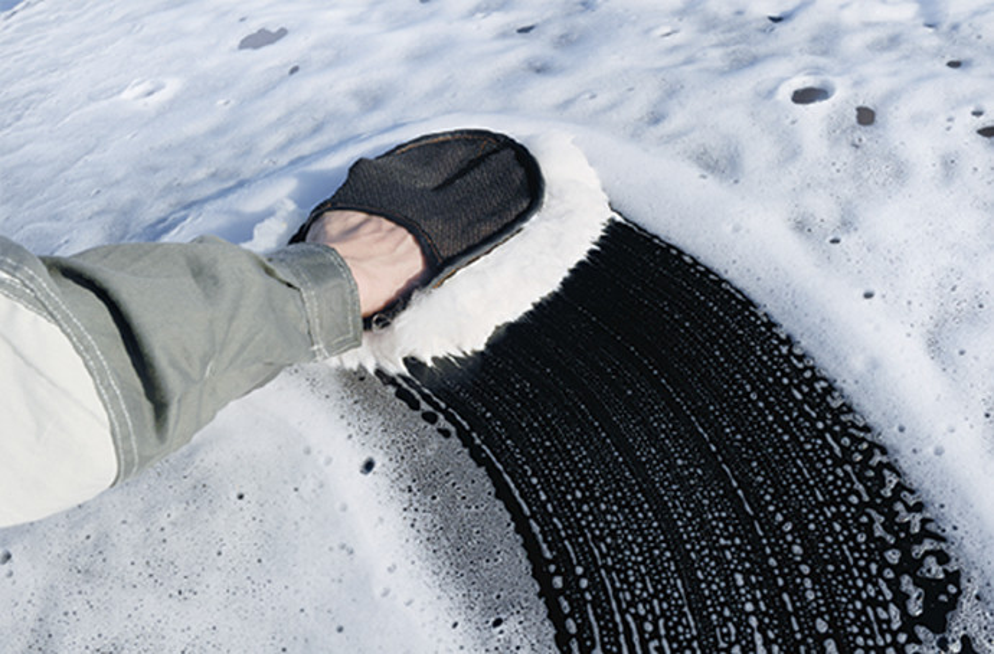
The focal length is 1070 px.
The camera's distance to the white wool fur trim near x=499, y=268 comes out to 0.830 m.
